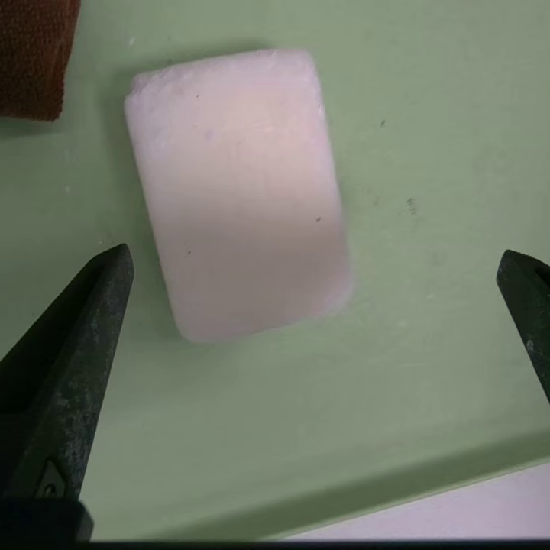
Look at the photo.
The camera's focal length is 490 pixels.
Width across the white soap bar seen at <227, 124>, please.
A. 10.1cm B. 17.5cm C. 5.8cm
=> C
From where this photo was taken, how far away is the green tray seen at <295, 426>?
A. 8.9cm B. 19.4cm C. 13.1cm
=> B
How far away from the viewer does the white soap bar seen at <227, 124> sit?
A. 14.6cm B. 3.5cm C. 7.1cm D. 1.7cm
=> A
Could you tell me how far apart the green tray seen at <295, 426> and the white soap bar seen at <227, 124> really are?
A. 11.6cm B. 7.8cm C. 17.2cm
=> A
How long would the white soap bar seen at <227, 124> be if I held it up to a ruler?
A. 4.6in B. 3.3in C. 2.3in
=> B
